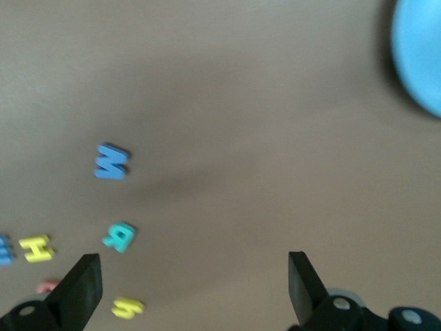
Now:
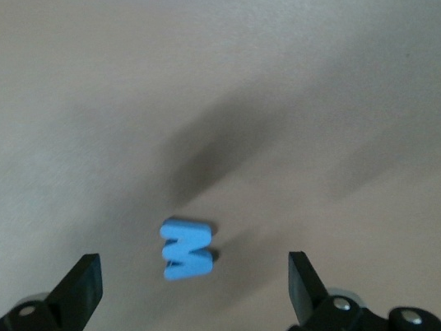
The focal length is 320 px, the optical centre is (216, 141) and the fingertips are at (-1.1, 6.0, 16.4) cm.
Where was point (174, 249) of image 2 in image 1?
[104, 160]
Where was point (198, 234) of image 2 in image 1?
[120, 156]
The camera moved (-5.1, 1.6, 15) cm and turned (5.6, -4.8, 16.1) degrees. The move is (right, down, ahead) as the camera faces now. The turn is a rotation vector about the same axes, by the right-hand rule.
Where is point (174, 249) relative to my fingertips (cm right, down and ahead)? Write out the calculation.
Same point in image 1: (104, 160)
Lens distortion: small
Corrected for the turn = (104, 160) rotated by (-5.6, 4.8, -16.1) degrees = (145, 217)
Disparity in y = 217 − 249 = -32 px
Pixels from centre = 217 − 141 = 76 px
Depth = (focal length × move down − pixels from centre × move ahead) / disparity = (320 × 1.6 − 76 × 15) / (-32) = (512 − 1140) / (-32) = -628 / (-32) = 19.6 cm
Right of the camera = (x − centre x) × depth / focal length = (174 − 216) × 19.6 / 320 = -2.6 cm
Down from the camera = (y − centre y) × depth / focal length = (249 − 141) × 19.6 / 320 = 6.6 cm
From the fingertips = (right, down, depth) − fingertips = (-2.6, 6.6, 19.6) − (-1.1, 6.0, 16.4) = (-1.5, 0.6, 3.2) cm
Is that point where the fingertips would close? no
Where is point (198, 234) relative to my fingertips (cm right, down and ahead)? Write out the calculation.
Same point in image 1: (120, 156)
Lens distortion: small
Corrected for the turn = (120, 156) rotated by (-5.6, 4.8, -16.1) degrees = (159, 209)
Disparity in x = 159 − 198 = -39 px
Pixels from centre = 159 − 216 = -57 px
Depth = (focal length × move right − pixels from centre × move ahead) / disparity = (320 × (-5.1) − (-57) × 15) / (-39) = (-1632 − (-855)) / (-39) = -777 / (-39) = 19.9 cm
Right of the camera = (x − centre x) × depth / focal length = (198 − 216) × 19.9 / 320 = -1.1 cm
Down from the camera = (y − centre y) × depth / focal length = (234 − 141) × 19.9 / 320 = 5.8 cm
From the fingertips = (right, down, depth) − fingertips = (-1.1, 5.8, 19.9) − (-1.1, 6.0, 16.4) = (0.0, -0.2, 3.5) cm
Is that point where the fingertips would close? no
